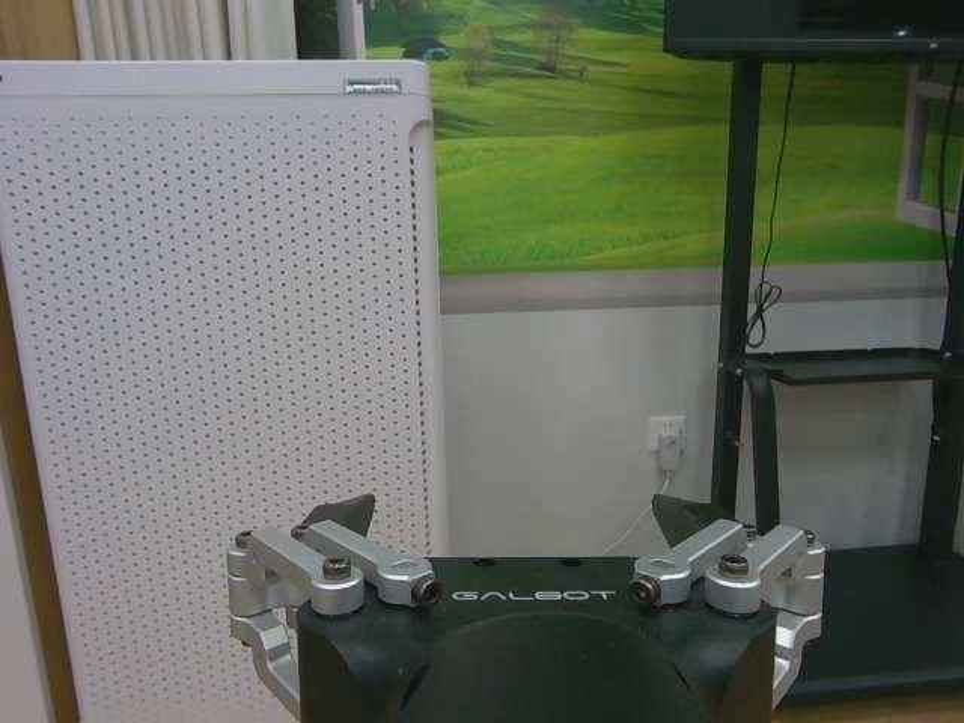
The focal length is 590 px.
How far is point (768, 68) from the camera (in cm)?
124.1
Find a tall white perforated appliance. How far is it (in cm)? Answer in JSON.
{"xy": [211, 377], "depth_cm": 78.7}
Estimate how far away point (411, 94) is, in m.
0.738
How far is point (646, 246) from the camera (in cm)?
131.5
